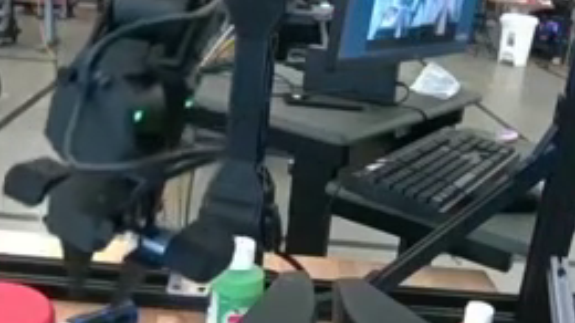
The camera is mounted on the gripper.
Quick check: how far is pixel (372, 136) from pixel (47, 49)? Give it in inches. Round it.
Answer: 140
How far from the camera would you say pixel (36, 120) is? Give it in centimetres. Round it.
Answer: 319
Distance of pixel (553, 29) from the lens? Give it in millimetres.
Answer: 3921
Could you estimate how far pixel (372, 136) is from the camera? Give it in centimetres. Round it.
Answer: 97
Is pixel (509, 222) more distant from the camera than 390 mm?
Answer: Yes.
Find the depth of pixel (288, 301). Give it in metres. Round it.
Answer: 0.10
